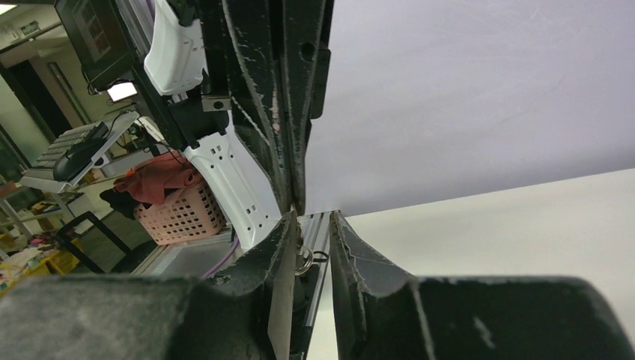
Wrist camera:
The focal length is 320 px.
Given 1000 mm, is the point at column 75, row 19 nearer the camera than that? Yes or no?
yes

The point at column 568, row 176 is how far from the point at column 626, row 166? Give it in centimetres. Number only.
10.2

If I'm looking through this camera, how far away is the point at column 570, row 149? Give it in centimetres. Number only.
67.8

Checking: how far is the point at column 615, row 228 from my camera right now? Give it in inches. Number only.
20.4

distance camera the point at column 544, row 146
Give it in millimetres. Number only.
684

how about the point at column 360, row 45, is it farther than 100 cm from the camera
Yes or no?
no

